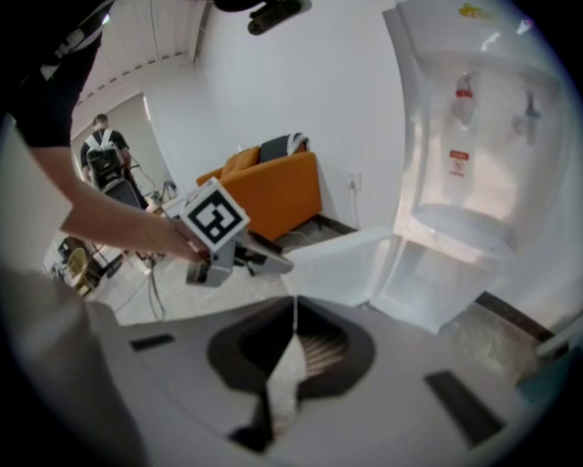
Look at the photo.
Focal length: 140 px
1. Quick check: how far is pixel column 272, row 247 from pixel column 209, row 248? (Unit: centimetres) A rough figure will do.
Best guess: 16cm.
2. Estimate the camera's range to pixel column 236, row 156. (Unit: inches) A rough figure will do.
Roughly 56in.
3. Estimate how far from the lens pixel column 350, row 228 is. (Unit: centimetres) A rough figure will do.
Looks like 82cm.
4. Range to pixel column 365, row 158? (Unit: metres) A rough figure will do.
Around 0.51m.
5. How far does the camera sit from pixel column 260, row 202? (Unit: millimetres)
Around 646mm.
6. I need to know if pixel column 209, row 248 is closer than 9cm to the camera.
No.
